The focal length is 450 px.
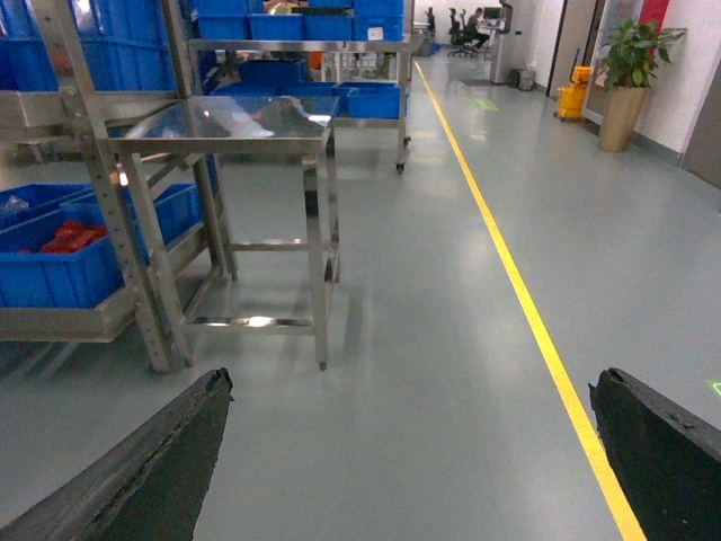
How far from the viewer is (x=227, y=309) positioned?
73.72 inches

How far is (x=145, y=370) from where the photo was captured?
1.555 meters

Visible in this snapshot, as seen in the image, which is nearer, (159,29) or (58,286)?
(58,286)

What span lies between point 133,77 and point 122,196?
0.492 meters

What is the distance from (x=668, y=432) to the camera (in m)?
0.080

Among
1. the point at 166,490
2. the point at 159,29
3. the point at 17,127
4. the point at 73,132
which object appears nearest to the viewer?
the point at 166,490

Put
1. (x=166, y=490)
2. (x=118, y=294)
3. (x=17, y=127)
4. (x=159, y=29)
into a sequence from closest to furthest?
(x=166, y=490)
(x=17, y=127)
(x=118, y=294)
(x=159, y=29)

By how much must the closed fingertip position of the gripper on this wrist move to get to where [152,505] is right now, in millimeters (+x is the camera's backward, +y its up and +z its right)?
(31, -12, -42)

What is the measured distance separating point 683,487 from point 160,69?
188.3cm

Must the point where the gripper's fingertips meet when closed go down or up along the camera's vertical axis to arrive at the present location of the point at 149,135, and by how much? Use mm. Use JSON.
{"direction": "up", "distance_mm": 396}

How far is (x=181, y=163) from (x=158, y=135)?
0.291m

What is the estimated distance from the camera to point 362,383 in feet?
4.937

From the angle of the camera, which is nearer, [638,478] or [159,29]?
[638,478]

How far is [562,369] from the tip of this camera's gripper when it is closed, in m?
1.646

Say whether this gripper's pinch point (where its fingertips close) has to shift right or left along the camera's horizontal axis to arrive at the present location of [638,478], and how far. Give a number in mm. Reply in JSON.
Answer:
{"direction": "right", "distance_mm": 44}

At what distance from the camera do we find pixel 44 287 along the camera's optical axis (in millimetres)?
1220

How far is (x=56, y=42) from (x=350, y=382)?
3.885 feet

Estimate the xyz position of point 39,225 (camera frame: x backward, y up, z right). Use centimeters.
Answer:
(-149.2, 17.9, -108.5)

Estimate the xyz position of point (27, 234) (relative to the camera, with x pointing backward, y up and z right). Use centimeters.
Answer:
(-143.5, 14.4, -108.2)

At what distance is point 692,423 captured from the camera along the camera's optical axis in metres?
0.087

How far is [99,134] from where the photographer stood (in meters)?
1.107

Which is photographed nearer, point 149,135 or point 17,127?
point 17,127

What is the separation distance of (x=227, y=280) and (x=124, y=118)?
0.948 m

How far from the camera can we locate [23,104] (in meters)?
0.931

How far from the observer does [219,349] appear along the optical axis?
5.426ft

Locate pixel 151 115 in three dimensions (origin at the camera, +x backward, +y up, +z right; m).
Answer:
(-1.409, 0.515, -0.675)

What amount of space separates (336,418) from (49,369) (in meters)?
1.032
